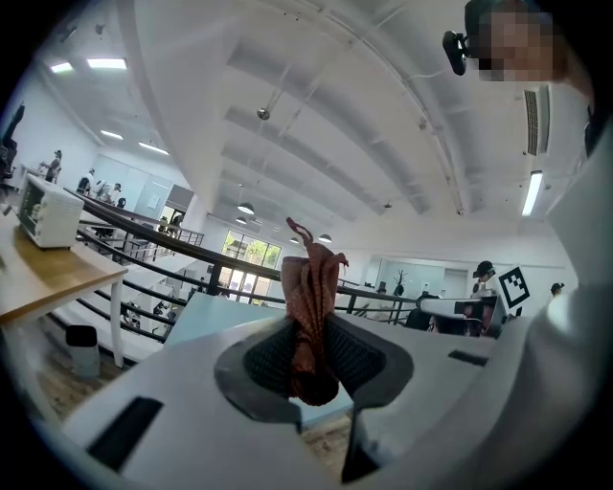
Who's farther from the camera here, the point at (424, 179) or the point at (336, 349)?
The point at (424, 179).
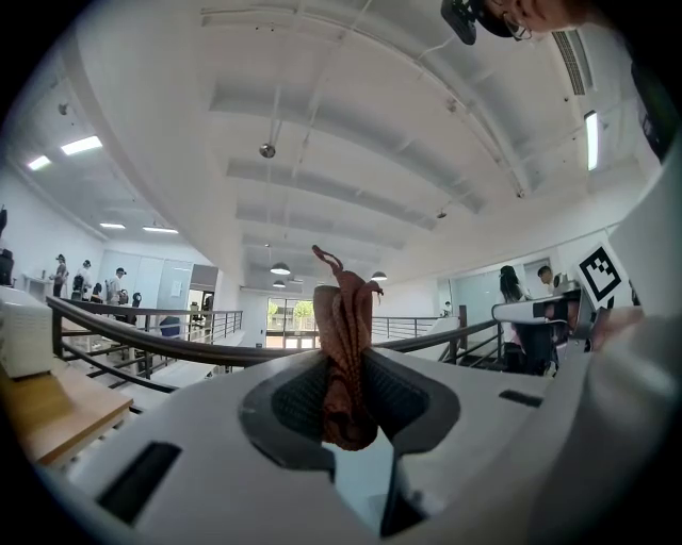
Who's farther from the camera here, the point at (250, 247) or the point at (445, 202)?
The point at (250, 247).
